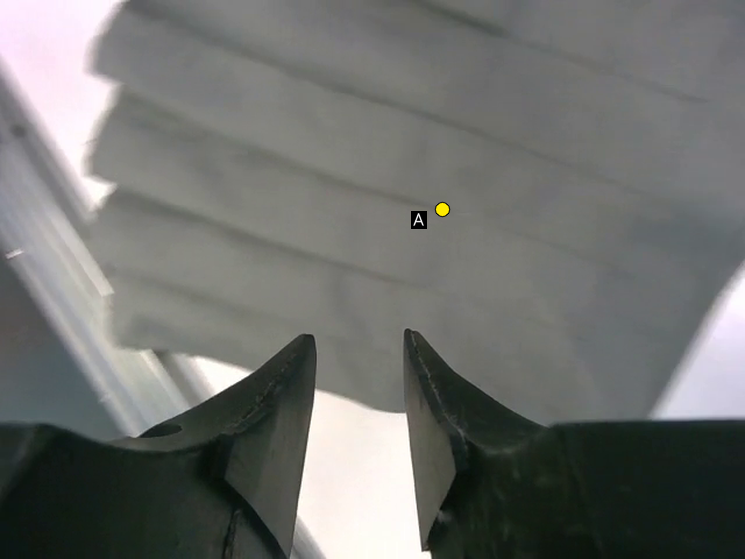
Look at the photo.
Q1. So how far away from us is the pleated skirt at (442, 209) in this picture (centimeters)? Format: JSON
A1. {"result_cm": 25.6}

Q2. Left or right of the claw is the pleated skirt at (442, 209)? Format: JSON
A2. {"result": "right"}

